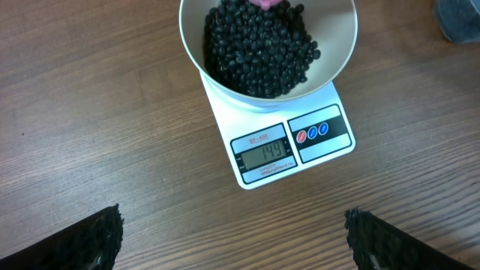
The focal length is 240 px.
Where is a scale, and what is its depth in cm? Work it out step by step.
Pixel: (287, 138)
Edges: (221, 133), (336, 93)
Size in the image = √((336 - 221)² + (133 - 93)²) = 122 px
Physical size ≈ 15.0 cm
Depth = focal length · physical size / size in the image = 240 · 15.0 / 122 = 29.5 cm
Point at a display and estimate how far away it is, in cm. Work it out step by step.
Pixel: (259, 157)
Edges: (244, 162), (284, 146)
Size in the image = √((284 - 244)² + (162 - 146)²) = 43 px
Physical size ≈ 5.1 cm
Depth = focal length · physical size / size in the image = 240 · 5.1 / 43 = 28.5 cm
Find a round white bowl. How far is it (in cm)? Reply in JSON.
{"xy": [328, 15], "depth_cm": 26.2}
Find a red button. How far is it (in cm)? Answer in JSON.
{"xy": [302, 134], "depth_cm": 29.3}
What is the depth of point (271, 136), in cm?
29.0
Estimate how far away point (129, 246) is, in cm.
28.4
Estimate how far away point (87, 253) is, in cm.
7.6
